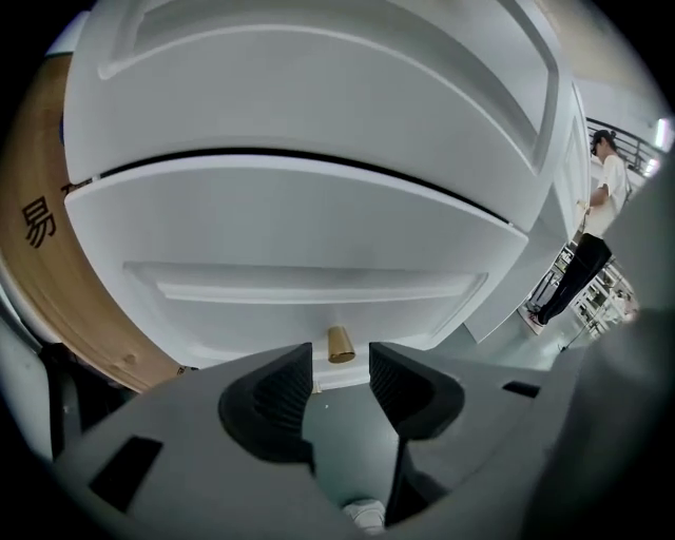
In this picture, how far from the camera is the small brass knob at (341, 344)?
Maybe 10.5cm.
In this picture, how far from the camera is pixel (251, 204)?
Maybe 6.1cm.
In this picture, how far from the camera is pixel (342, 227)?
Maybe 7.6cm.
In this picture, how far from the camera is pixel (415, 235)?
Maybe 8.8cm.
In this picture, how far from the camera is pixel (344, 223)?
Maybe 7.5cm.
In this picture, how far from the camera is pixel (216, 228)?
Maybe 6.3cm.
